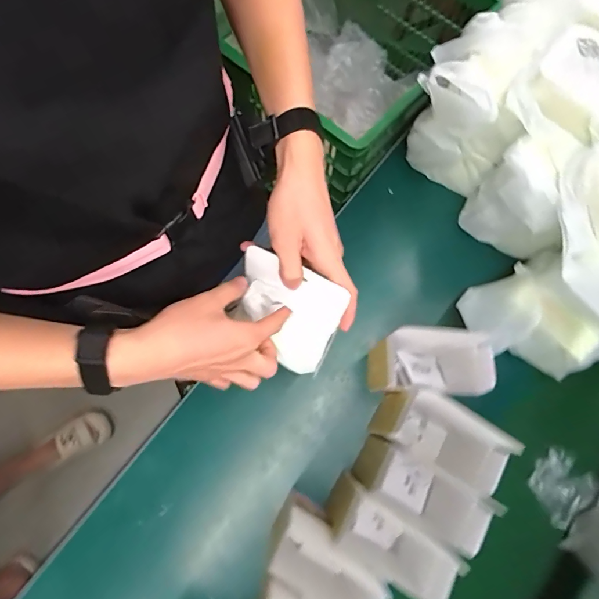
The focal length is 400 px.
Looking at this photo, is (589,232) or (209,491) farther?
(209,491)

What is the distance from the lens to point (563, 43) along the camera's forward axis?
522mm

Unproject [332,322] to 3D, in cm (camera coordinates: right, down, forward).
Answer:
(3.7, 2.6, 44.9)

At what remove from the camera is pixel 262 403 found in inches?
26.69

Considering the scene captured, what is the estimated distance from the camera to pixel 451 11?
84.4cm

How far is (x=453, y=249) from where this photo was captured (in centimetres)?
72.0

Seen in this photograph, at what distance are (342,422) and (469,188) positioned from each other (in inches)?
18.37

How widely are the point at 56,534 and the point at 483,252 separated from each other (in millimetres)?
1545

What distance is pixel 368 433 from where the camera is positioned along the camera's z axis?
65.1 centimetres

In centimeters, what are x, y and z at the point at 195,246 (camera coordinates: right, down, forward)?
(-12.0, -6.1, 45.4)

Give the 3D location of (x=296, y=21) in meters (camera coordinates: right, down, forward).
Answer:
(-0.002, -0.261, 0.371)

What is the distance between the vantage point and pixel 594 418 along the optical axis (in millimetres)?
638

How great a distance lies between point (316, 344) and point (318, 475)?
28.2cm

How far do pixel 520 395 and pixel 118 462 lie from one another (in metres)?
1.417

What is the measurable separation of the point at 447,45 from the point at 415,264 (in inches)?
13.60

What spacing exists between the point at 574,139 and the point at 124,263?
569 millimetres

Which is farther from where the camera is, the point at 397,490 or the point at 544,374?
the point at 544,374

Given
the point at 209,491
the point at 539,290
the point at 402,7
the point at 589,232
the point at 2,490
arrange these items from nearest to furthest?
the point at 589,232, the point at 539,290, the point at 209,491, the point at 402,7, the point at 2,490

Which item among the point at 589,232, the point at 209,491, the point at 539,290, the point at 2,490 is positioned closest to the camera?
the point at 589,232

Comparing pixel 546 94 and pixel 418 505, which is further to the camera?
pixel 418 505

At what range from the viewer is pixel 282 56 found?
36.6cm

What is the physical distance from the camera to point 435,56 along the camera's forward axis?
2.026ft

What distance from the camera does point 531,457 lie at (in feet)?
2.133
